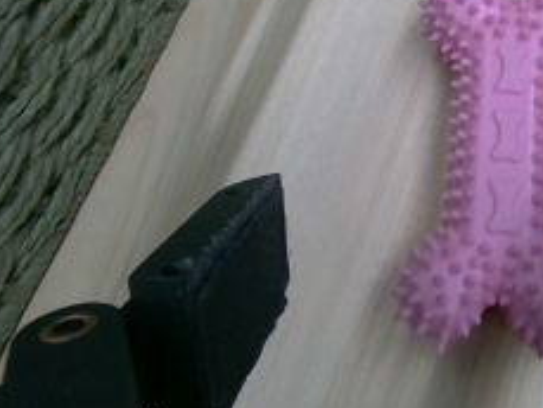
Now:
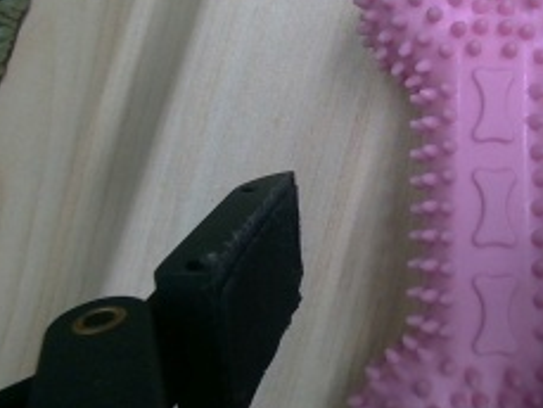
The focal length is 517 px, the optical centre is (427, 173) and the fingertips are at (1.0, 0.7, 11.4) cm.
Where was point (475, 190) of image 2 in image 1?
[494, 123]
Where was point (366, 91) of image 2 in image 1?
[420, 71]
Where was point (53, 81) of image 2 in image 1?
[198, 52]
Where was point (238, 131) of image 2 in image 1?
[324, 94]
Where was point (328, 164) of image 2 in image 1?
[388, 120]
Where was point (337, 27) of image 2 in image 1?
[402, 27]
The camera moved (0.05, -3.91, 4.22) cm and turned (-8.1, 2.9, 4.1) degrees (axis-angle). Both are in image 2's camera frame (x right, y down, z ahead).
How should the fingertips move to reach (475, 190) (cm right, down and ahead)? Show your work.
In image 1: (494, 123)
Lens distortion: small
Corrected for the turn = (494, 123) rotated by (8.1, -2.9, -4.1) degrees = (462, 44)
Disparity in y = 44 - 190 = -146 px
Pixels from centre = 44 - 173 = -129 px
Depth = (focal length × move down - pixels from centre × move ahead) / disparity = (517 × (-3.91) - (-129) × 4.22) / (-146) = (-2021.47 - (-544.38)) / (-146) = -1477.09 / (-146) = 10.1 cm
Right of the camera = (x - centre x) × depth / focal length = (475 - 427) × 10.1 / 517 = 0.9 cm
Down from the camera = (y - centre y) × depth / focal length = (190 - 173) × 10.1 / 517 = 0.3 cm
From the fingertips = (right, down, depth) - fingertips = (0.9, 0.3, 10.1) - (1.0, 0.7, 11.4) = (-0.1, -0.4, -1.3) cm
Between the fingers? yes
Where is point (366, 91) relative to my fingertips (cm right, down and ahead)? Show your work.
In image 1: (420, 71)
Lens distortion: small
Corrected for the turn = (420, 71) rotated by (8.1, -2.9, -4.1) degrees = (383, -6)
Disparity in y = -6 - 91 = -97 px
Pixels from centre = -6 - 173 = -179 px
Depth = (focal length × move down - pixels from centre × move ahead) / disparity = (517 × (-3.91) - (-179) × 4.22) / (-97) = (-2021.47 - (-755.38)) / (-97) = -1266.09 / (-97) = 13.1 cm
Right of the camera = (x - centre x) × depth / focal length = (366 - 427) × 13.1 / 517 = -1.5 cm
Down from the camera = (y - centre y) × depth / focal length = (91 - 173) × 13.1 / 517 = -2.1 cm
From the fingertips = (right, down, depth) - fingertips = (-1.5, -2.1, 13.1) - (1.0, 0.7, 11.4) = (-2.5, -2.8, 1.7) cm
Between the fingers? no
